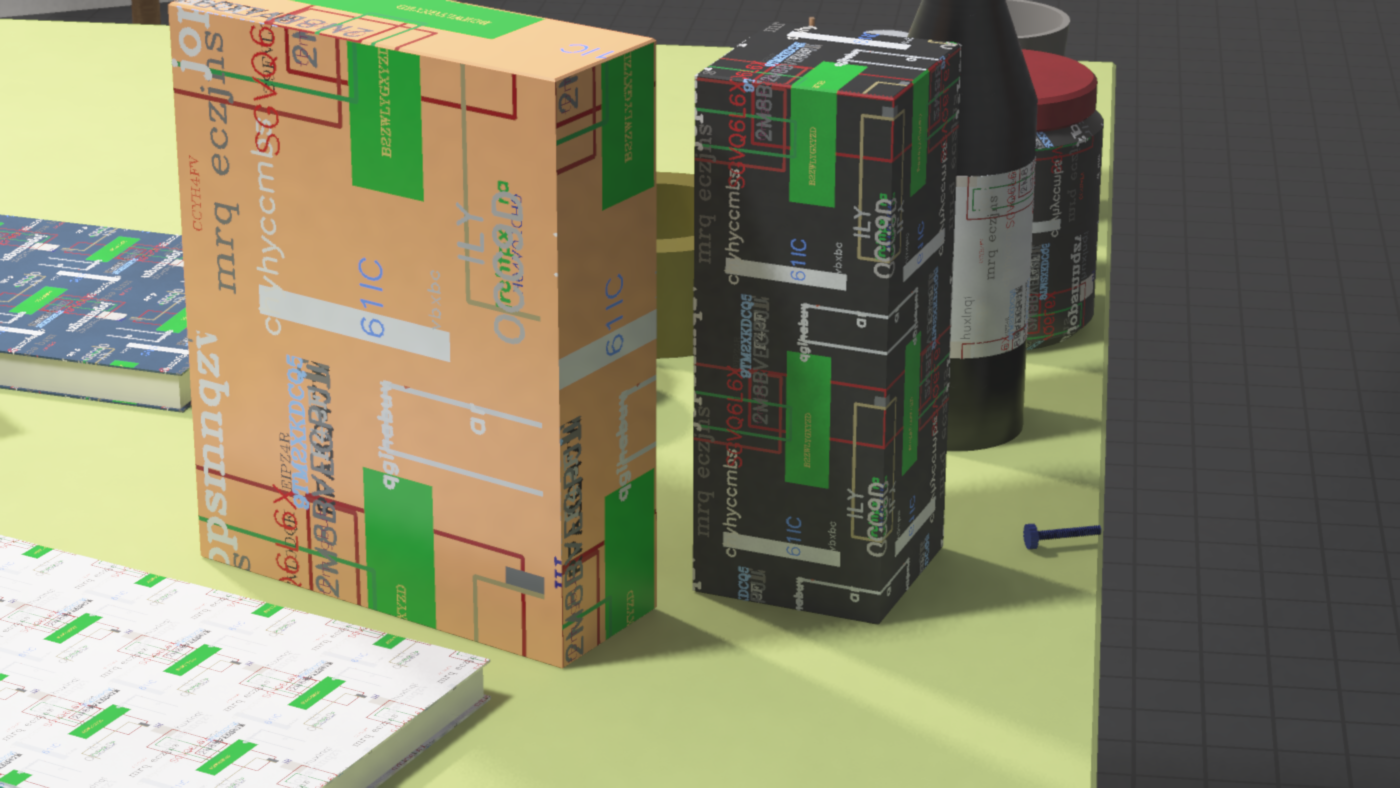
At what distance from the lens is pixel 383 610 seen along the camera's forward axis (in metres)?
1.160

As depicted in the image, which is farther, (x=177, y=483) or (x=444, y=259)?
(x=177, y=483)

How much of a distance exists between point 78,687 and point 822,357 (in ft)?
0.900

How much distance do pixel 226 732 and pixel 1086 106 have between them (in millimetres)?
510

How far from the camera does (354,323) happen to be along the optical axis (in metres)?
1.124

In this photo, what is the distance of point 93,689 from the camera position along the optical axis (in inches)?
42.29

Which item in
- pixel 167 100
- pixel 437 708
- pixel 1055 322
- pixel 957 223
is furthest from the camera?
pixel 167 100

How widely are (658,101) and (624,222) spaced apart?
65.1 centimetres

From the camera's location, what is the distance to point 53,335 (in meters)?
1.367

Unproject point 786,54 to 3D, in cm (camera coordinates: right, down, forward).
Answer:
(3.0, -11.7, 112.8)

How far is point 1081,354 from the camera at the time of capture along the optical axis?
4.589ft

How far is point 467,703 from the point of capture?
3.581ft

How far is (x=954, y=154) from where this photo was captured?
115.4 cm

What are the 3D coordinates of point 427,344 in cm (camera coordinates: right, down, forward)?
(-9.2, -1.7, 110.8)

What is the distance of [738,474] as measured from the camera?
1.154 meters

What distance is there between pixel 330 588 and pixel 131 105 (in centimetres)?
62.2

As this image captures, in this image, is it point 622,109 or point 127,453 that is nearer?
point 622,109
